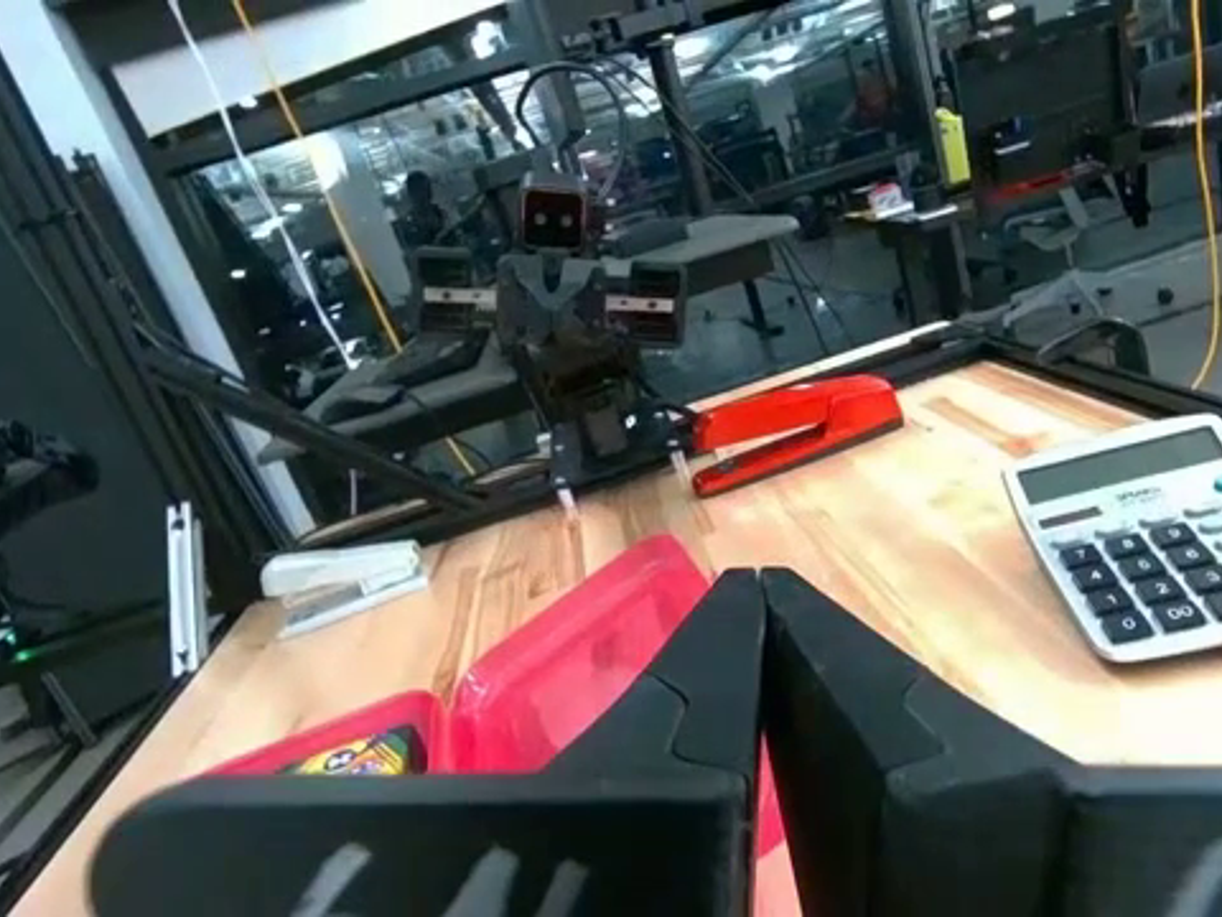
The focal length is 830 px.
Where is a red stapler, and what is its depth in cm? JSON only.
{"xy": [838, 411], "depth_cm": 66.0}
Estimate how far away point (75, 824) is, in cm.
46.8
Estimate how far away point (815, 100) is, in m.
3.512
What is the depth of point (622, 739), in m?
0.062
